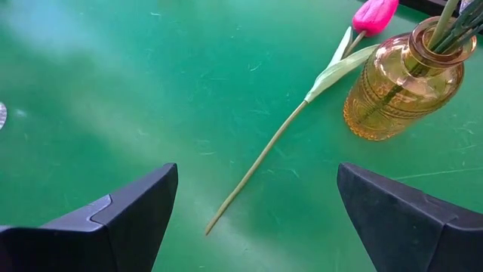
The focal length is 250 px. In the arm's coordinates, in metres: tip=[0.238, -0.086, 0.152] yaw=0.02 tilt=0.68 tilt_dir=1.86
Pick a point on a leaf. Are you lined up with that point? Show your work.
Leaf: at (346, 65)
Where the gripper would land if lowered straight down: (283, 194)
Error right in the picture ~ 0.073 m
Error up in the picture ~ 0.130 m
Picture right, in the arm's axes = (cos(yaw), sin(yaw)) = (cos(0.02), sin(0.02)) = (1.000, 0.020)
Picture up, in the arm's axes = (-sin(yaw), cos(yaw)) = (-0.020, 1.000)
Move = error right * picture right + error up * picture up = 0.073 * (1.000, 0.020) + 0.130 * (-0.020, 1.000) = (0.070, 0.131) m
Target = tip + move = (0.238, -0.086) + (0.070, 0.131) = (0.308, 0.045) m
Distance to move = sqrt(0.070**2 + 0.131**2) = 0.149 m
Lined up (within 0.02 m)? 0.149 >= 0.02, so no
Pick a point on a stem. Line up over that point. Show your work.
Stem: at (229, 200)
Where the gripper would land if lowered straight down: (283, 194)
Error right in the picture ~ -0.057 m
Error up in the picture ~ -0.006 m
Picture right, in the arm's axes = (cos(yaw), sin(yaw)) = (cos(0.02), sin(0.02)) = (1.000, 0.020)
Picture up, in the arm's axes = (-sin(yaw), cos(yaw)) = (-0.020, 1.000)
Move = error right * picture right + error up * picture up = -0.057 * (1.000, 0.020) + (-0.006) * (-0.020, 1.000) = (-0.057, -0.007) m
Target = tip + move = (0.238, -0.086) + (-0.057, -0.007) = (0.181, -0.093) m
Distance to move = sqrt((-0.057)**2 + (-0.007)**2) = 0.057 m
Already lined up (within 0.02 m)? 0.057 >= 0.02, so no
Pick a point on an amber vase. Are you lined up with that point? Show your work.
Amber vase: at (410, 79)
Where the gripper would land if lowered straight down: (283, 194)
Error right in the picture ~ 0.094 m
Error up in the picture ~ 0.070 m
Picture right, in the arm's axes = (cos(yaw), sin(yaw)) = (cos(0.02), sin(0.02)) = (1.000, 0.020)
Picture up, in the arm's axes = (-sin(yaw), cos(yaw)) = (-0.020, 1.000)
Move = error right * picture right + error up * picture up = 0.094 * (1.000, 0.020) + 0.070 * (-0.020, 1.000) = (0.093, 0.072) m
Target = tip + move = (0.238, -0.086) + (0.093, 0.072) = (0.331, -0.014) m
Distance to move = sqrt(0.093**2 + 0.072**2) = 0.118 m
Lined up (within 0.02 m)? 0.118 >= 0.02, so no
